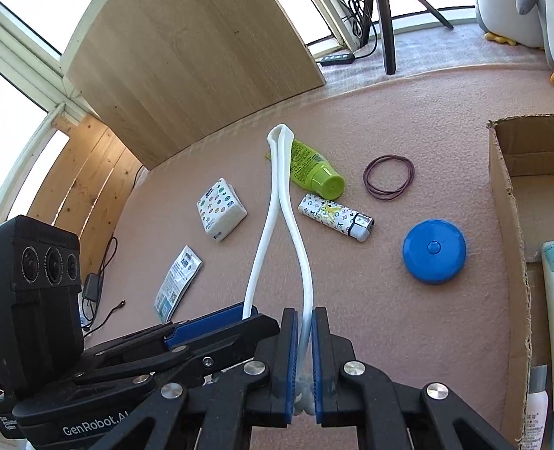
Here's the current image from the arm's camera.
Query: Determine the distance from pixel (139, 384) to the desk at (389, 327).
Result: 0.166 meters
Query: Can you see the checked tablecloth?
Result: no
